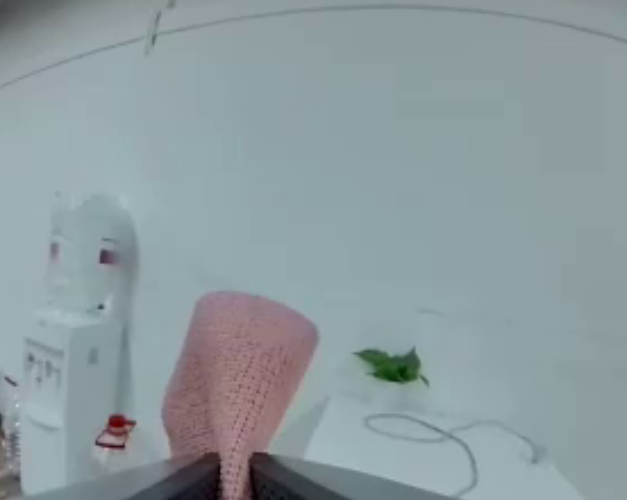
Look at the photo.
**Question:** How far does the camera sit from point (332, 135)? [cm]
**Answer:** 122.4 centimetres.

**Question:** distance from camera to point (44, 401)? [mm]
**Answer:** 977 millimetres.

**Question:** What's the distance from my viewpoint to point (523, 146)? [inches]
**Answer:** 43.7 inches.

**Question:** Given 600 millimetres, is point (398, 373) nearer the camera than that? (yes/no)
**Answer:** No.

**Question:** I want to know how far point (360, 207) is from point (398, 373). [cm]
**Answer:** 54.2 centimetres.

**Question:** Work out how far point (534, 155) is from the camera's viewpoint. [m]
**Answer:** 1.100 metres.

